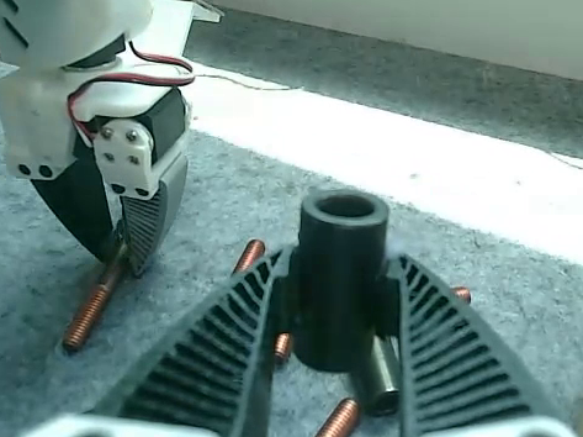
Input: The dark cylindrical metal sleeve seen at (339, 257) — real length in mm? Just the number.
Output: 41
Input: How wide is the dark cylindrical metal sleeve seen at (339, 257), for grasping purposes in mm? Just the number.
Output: 17
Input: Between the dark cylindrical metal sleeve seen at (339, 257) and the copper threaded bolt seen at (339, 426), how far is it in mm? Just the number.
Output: 123
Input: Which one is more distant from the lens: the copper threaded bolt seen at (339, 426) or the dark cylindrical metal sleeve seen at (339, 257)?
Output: copper threaded bolt
